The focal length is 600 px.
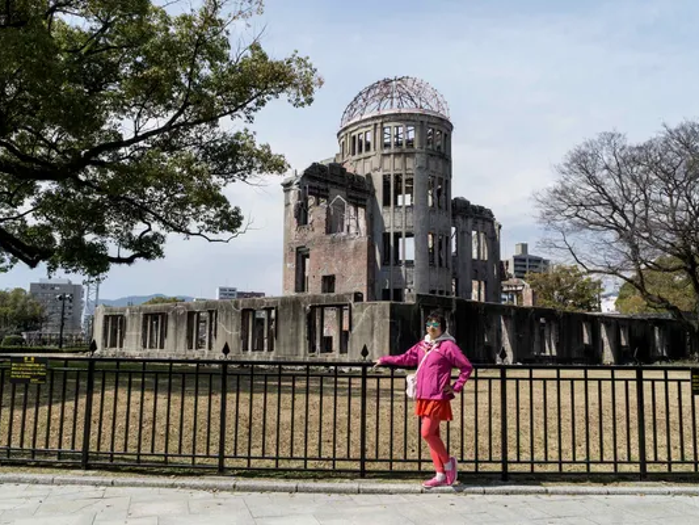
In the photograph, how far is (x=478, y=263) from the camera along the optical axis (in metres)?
45.7

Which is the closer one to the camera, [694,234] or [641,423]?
[641,423]

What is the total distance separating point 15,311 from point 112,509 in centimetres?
7434

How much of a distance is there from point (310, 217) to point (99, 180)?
19286 mm

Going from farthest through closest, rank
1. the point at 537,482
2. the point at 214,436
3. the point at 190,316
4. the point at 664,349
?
the point at 664,349 → the point at 190,316 → the point at 214,436 → the point at 537,482

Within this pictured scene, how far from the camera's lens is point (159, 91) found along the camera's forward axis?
1551cm

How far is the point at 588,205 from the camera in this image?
33.4 m

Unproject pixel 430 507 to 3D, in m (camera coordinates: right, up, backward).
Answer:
(0.74, -2.24, -5.54)

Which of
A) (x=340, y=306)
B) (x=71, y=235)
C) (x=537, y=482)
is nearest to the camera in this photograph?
(x=537, y=482)

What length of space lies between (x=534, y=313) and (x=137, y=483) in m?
24.7

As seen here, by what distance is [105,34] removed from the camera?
50.1 feet

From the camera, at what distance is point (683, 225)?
30.1 metres

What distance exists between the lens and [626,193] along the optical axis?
32.4 m

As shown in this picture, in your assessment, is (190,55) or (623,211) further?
(623,211)

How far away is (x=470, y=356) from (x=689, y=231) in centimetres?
1386

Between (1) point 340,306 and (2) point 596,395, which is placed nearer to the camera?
(2) point 596,395

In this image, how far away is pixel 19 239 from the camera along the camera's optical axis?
61.3 ft

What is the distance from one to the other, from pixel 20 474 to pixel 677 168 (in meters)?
31.7

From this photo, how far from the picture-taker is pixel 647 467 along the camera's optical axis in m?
7.39

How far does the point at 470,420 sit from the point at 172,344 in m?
21.1

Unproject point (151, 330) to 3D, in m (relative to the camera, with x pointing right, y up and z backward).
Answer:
(-9.87, -3.37, -29.91)

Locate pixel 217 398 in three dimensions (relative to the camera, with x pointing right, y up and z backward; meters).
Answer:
(-2.55, -2.61, -11.57)

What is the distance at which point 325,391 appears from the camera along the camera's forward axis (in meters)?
13.5
